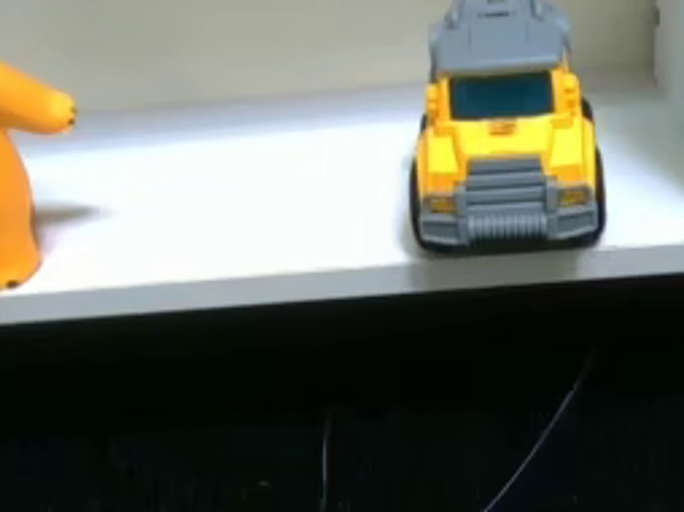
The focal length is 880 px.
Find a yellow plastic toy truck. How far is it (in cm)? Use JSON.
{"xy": [507, 192], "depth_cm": 28.1}
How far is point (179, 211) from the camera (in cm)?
35.2
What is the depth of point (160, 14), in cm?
44.8
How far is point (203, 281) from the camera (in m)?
0.30
